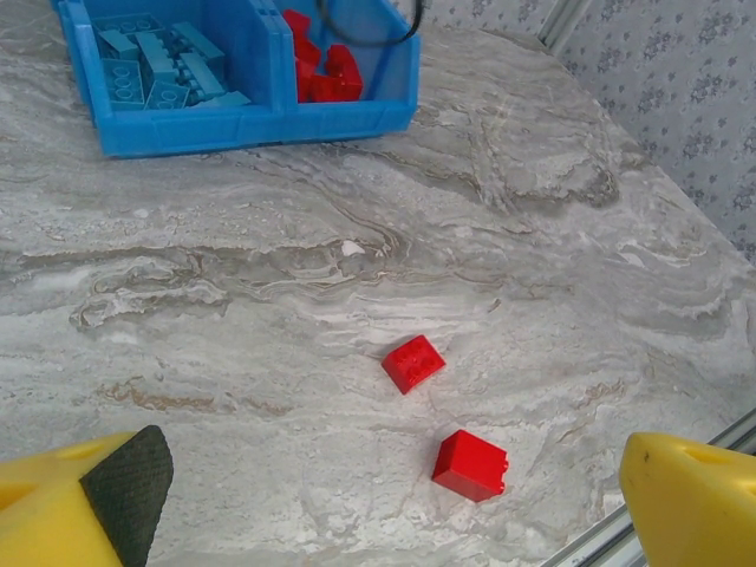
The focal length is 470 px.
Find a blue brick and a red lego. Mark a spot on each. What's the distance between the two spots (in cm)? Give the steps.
Blue brick: at (167, 97), depth ≈ 43.1 cm
Red lego: at (470, 466), depth ≈ 31.6 cm
Difference in the image plane ≈ 39.8 cm
Depth difference = 43.1 - 31.6 = 11.5 cm
Total distance = √(difference in the image plane² + depth difference²) = √(39.8² + 11.5²) = 41.4 cm
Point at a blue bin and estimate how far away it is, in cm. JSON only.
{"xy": [251, 32], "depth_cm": 41.7}
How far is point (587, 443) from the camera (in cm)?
39.4
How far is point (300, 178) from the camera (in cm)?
46.3
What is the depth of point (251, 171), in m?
0.45
